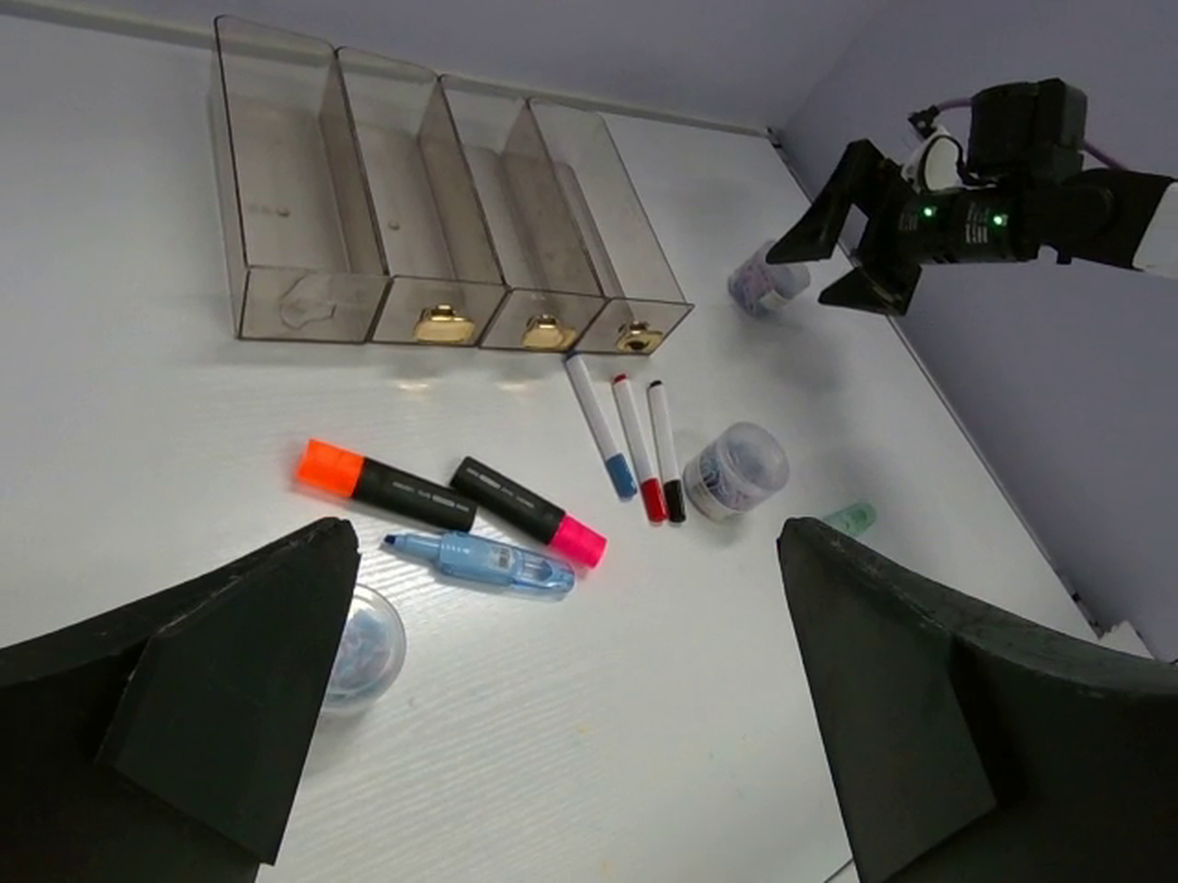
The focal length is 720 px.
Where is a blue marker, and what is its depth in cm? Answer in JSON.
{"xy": [464, 556], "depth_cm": 41.6}
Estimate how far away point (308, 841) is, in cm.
32.2
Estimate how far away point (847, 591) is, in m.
0.113
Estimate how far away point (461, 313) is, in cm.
47.1
